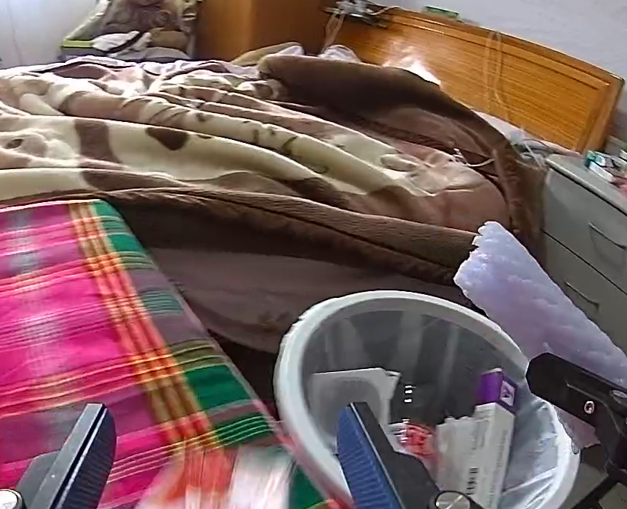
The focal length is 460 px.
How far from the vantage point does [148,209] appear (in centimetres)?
52.0

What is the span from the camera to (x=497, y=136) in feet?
3.54

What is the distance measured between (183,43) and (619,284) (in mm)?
2378

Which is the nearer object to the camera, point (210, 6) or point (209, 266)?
point (209, 266)

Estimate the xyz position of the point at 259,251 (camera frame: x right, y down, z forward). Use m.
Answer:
(-0.071, -0.004, 0.607)

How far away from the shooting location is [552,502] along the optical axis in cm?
23.9

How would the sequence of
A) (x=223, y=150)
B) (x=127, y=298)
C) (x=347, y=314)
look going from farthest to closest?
(x=223, y=150), (x=347, y=314), (x=127, y=298)

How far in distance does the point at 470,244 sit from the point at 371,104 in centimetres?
57.6

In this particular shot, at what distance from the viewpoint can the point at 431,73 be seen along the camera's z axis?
5.360 ft

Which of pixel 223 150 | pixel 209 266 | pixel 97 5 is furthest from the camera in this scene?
pixel 97 5

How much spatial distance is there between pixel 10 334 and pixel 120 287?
9.6 cm

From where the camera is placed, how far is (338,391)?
1.096ft

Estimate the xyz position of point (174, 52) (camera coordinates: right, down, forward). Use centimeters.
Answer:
(-69.3, -109.2, 221.6)

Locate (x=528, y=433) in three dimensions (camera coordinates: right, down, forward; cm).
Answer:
(19.1, 14.5, 34.5)

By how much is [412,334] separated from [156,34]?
2.37 meters

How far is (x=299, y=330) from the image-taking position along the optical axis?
0.34 meters

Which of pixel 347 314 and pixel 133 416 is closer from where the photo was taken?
pixel 133 416

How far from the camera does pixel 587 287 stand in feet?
2.85

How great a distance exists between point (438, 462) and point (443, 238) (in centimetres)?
45.8

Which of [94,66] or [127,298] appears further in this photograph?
[94,66]

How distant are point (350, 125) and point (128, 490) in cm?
107.4

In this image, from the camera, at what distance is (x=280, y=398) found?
0.929 ft

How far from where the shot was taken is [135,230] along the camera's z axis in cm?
52.2
